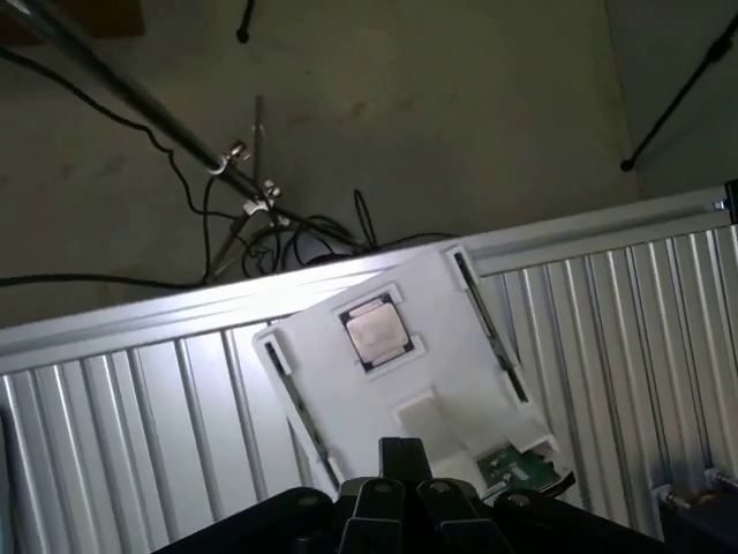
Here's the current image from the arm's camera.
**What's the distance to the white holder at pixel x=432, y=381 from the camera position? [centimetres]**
39 cm

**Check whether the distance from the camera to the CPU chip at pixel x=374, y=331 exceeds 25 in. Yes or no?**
no

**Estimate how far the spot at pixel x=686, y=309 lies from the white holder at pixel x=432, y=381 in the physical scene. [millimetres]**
245 mm

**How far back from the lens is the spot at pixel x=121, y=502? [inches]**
15 in

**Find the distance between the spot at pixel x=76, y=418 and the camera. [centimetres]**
37 cm

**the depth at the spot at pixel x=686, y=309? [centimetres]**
41 cm

